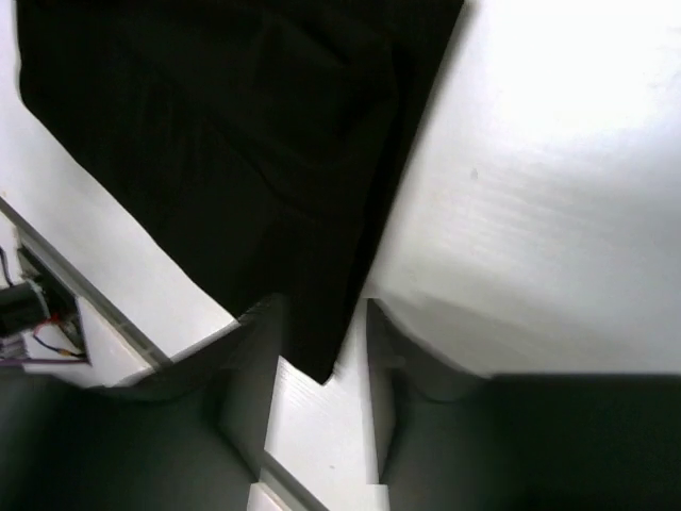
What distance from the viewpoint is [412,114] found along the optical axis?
0.478 ft

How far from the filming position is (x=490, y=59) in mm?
128

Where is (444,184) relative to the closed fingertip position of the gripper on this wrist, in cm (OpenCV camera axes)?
(4.4, -4.4, 0.1)

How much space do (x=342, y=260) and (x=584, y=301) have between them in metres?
0.097

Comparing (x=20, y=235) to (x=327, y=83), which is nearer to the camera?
(x=327, y=83)

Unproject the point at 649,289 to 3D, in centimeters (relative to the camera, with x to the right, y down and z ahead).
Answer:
(9.0, 0.8, 12.0)

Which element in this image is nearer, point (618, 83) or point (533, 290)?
point (618, 83)

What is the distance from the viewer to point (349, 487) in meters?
0.247

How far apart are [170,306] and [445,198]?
0.257 meters

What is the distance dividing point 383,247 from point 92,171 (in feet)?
0.957

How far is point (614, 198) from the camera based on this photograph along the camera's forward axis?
0.389 feet

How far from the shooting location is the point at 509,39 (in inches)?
4.85

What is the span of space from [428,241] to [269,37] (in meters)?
0.109

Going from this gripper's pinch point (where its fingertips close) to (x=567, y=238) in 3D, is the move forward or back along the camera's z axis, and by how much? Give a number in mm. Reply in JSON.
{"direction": "back", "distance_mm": 20}

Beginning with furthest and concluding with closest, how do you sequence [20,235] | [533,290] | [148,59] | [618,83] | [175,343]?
[20,235], [175,343], [148,59], [533,290], [618,83]

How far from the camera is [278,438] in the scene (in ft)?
0.935

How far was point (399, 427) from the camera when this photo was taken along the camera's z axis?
7.6cm

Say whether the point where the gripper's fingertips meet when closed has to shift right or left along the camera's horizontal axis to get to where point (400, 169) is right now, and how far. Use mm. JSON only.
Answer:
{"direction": "right", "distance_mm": 29}

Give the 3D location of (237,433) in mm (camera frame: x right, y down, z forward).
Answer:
(-21, 35, 85)

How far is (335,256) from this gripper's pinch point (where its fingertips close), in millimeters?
46

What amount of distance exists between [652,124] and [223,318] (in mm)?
249

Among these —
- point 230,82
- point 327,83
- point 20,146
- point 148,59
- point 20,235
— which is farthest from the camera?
point 20,235

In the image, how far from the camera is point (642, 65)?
0.106 metres

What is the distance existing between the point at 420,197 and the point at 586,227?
5.7cm

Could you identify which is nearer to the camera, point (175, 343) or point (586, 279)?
point (586, 279)

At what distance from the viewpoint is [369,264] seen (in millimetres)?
183

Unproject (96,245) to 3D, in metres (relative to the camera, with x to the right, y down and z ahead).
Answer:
(-0.237, -0.016, 0.400)
